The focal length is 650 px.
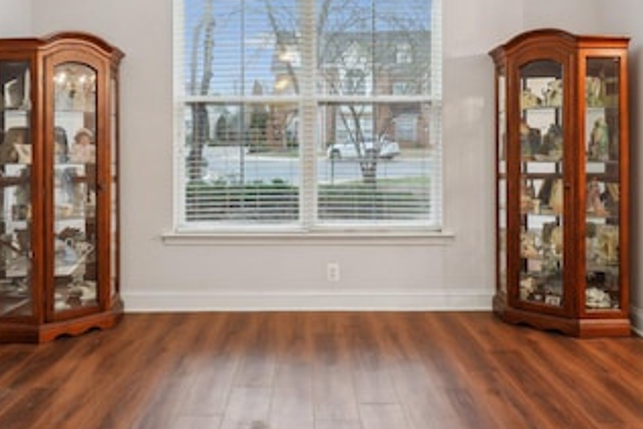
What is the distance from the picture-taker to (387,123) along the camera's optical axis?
15.3 ft

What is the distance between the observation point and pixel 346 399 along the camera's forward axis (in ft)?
10.3

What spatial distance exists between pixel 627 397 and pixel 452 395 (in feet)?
2.70

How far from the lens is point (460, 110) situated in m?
4.61

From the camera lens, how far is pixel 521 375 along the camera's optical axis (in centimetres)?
347

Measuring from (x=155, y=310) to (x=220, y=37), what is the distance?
6.61 feet

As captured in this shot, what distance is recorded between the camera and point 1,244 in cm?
400

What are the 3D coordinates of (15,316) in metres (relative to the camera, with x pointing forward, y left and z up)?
(4.00, 1.88, -0.61)

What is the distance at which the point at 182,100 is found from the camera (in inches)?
181

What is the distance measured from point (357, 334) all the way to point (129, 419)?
166 cm

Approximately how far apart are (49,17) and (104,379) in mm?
2641

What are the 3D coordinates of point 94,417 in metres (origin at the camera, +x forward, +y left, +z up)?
(2.92, 1.00, -0.88)

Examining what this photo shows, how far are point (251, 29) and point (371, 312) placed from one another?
2.21 meters

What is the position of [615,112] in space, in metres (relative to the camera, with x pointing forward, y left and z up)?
(4.05, -1.85, 0.65)

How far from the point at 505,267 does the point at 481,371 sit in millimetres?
1128

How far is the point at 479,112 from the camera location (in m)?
4.61

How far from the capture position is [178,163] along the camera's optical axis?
15.3ft

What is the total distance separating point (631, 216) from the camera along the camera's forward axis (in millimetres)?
4224
